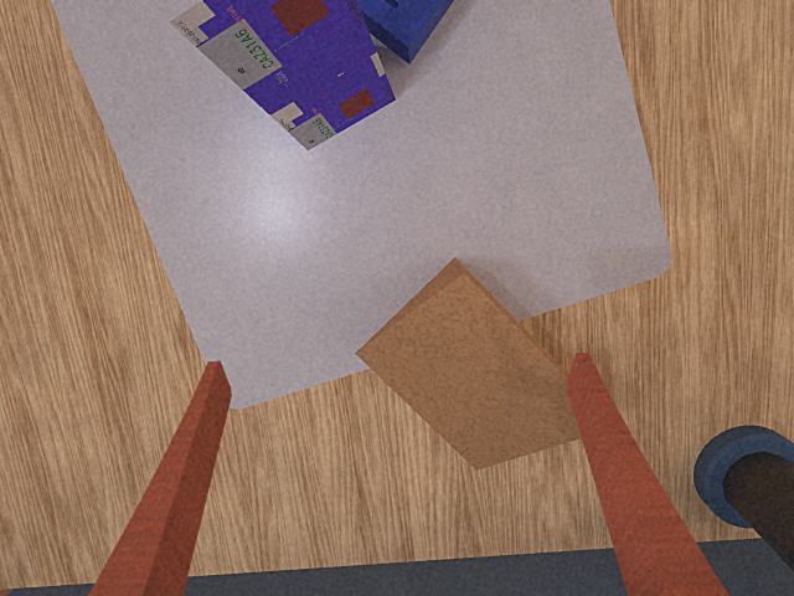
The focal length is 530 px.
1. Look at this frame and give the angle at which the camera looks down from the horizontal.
78 degrees
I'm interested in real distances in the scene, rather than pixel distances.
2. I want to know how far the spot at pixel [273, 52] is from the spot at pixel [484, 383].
271 millimetres
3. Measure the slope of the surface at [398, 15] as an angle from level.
0 degrees
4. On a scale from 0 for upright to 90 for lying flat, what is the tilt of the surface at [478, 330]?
53 degrees
